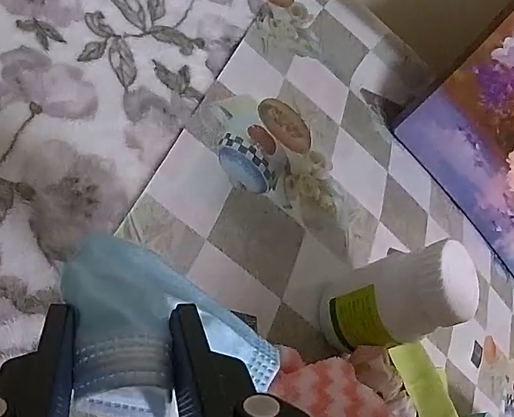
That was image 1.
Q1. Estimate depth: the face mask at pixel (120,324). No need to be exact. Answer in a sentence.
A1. The estimated depth of the face mask at pixel (120,324) from the camera is 11 cm.

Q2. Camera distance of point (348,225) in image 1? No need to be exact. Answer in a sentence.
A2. The photo places point (348,225) in image 1 at a depth of 38 cm.

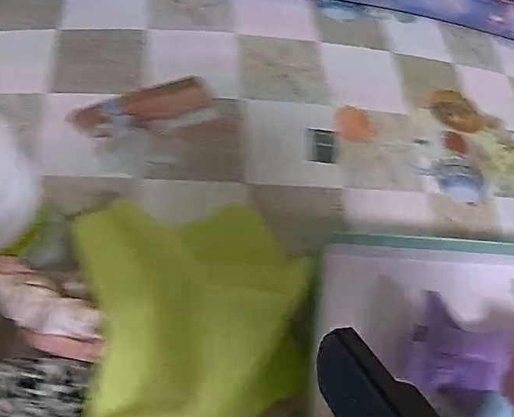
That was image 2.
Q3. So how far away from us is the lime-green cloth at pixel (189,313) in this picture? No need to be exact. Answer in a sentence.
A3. The lime-green cloth at pixel (189,313) sits 22 cm from the camera.

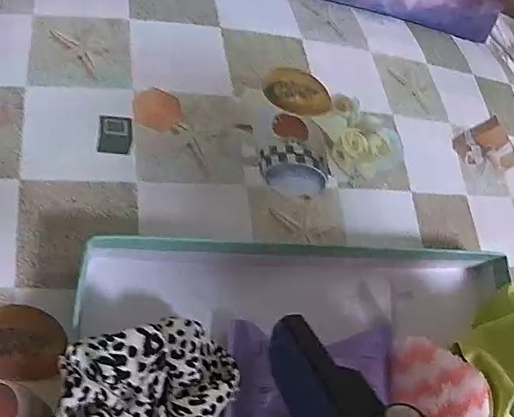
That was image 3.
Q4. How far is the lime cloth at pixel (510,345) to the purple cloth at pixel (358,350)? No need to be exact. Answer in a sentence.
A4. The vector from the lime cloth at pixel (510,345) to the purple cloth at pixel (358,350) has a length of 11 cm.

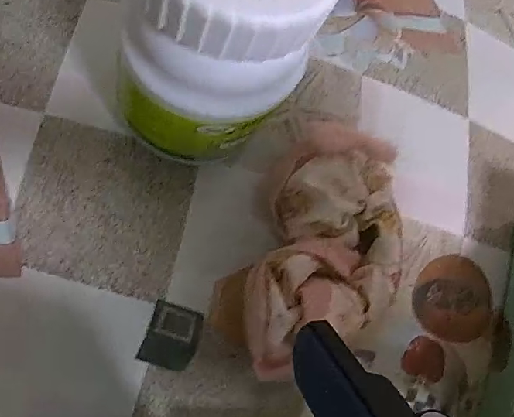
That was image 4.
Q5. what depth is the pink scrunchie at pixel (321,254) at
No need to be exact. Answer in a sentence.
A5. The distance from the camera to the pink scrunchie at pixel (321,254) is 17 cm.

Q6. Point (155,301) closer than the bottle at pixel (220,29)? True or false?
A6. false

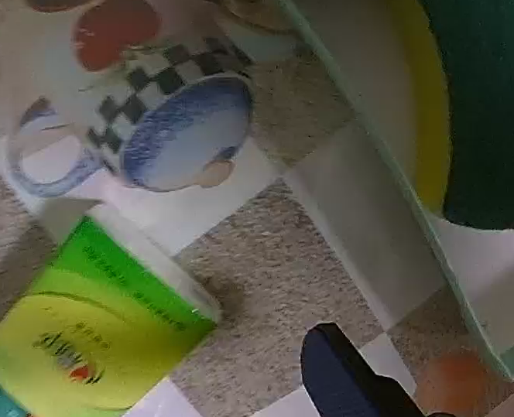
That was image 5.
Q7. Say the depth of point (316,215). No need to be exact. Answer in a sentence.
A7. Seen from the camera, point (316,215) lies at a depth of 14 cm.

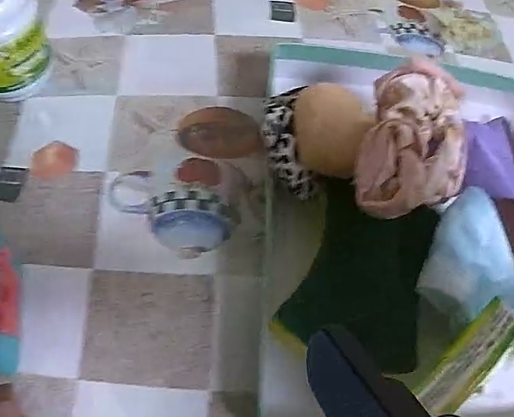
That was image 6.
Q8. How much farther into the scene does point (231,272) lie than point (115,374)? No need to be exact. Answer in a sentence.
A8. The additional distance from the camera to point (231,272), beyond point (115,374), is 3 cm.

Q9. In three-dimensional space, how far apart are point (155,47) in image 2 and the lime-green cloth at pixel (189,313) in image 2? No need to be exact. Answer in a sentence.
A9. Point (155,47) in image 2 and the lime-green cloth at pixel (189,313) in image 2 sit about 20 cm from each other.

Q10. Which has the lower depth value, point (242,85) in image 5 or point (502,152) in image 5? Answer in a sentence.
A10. Point (242,85) in image 5 and point (502,152) in image 5 differ in depth, and the closer of them is point (502,152) in image 5.

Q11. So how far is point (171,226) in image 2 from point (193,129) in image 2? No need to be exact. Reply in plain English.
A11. Straight-line distance, point (171,226) in image 2 to point (193,129) in image 2: 7 cm.

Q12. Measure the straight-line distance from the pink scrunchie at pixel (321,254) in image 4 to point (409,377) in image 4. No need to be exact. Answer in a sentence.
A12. A string stretched from the pink scrunchie at pixel (321,254) in image 4 to point (409,377) in image 4 would measure 8 cm.

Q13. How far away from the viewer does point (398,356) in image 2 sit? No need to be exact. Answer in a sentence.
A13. From the look of it, point (398,356) in image 2 is 27 cm from the camera.

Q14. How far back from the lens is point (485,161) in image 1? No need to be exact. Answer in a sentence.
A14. From where the picture was taken, point (485,161) in image 1 is about 47 cm away.

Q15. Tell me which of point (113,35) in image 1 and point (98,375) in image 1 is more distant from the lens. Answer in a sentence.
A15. Of the pair point (113,35) in image 1 and point (98,375) in image 1, the one farther out is point (113,35) in image 1.

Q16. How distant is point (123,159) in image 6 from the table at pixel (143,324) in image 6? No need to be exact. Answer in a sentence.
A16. The actual distance between the table at pixel (143,324) in image 6 and point (123,159) in image 6 is close to 10 cm.

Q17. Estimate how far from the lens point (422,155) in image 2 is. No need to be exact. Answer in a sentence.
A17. The camera is separated from point (422,155) in image 2 by 34 cm.

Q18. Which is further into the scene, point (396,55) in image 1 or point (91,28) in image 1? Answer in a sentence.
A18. Between point (396,55) in image 1 and point (91,28) in image 1, the more distant from the lens is point (396,55) in image 1.

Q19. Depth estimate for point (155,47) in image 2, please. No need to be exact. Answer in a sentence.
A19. Point (155,47) in image 2 appears at a camera distance of 32 cm.

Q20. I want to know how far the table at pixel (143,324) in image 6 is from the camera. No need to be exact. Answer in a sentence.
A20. The table at pixel (143,324) in image 6 lies at roughly 23 cm from the camera.

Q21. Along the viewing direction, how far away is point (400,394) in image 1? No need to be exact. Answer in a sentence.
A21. The estimated depth of point (400,394) in image 1 from the camera is 28 cm.

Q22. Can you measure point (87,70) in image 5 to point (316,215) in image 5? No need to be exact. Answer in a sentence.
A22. Measured point to point, point (87,70) in image 5 and point (316,215) in image 5 are 8 cm apart.

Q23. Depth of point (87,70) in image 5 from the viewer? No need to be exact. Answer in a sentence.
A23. The photo places point (87,70) in image 5 at a depth of 13 cm.

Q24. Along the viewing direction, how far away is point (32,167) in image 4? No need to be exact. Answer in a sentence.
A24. Point (32,167) in image 4 has a depth from the camera of 17 cm.

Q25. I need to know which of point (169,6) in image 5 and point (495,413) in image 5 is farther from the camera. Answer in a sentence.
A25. For point (169,6) in image 5 versus point (495,413) in image 5, the deeper object is point (495,413) in image 5.

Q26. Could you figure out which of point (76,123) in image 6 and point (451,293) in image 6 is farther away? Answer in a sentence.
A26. Comparing point (451,293) in image 6 and point (76,123) in image 6, the more distant object is point (76,123) in image 6.

